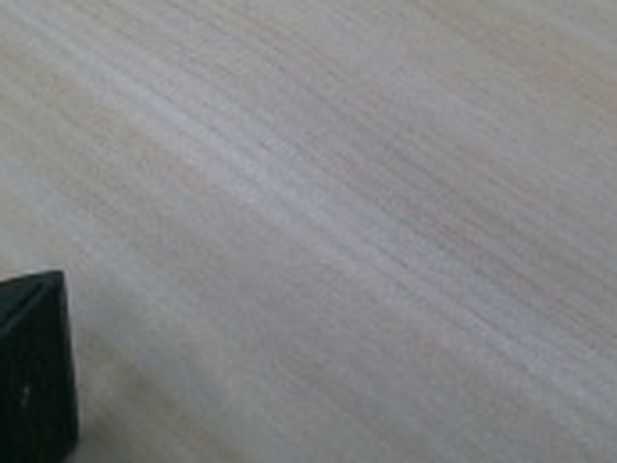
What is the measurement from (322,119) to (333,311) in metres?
0.032

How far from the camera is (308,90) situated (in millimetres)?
123

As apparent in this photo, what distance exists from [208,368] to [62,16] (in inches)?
2.70

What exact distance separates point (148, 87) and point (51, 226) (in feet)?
0.090

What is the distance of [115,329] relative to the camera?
0.347ft

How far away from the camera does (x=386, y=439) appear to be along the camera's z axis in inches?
3.80

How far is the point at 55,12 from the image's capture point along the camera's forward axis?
13.4cm

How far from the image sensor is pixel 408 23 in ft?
0.423

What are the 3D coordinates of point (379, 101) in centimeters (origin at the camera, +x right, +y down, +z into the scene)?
(1.1, -2.0, 12.1)

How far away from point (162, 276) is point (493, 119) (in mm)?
55

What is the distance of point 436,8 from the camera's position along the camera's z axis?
0.130 meters

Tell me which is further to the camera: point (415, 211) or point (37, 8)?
point (37, 8)

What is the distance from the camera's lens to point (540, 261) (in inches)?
4.21

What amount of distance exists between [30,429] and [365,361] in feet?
0.142

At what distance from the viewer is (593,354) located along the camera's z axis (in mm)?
100

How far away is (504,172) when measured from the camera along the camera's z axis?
4.49 inches

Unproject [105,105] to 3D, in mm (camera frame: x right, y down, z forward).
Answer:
(-32, -20, 124)

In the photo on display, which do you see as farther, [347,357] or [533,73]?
[533,73]

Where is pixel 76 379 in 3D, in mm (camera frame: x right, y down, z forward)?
(-30, 19, 103)

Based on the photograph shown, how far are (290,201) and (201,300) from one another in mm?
20
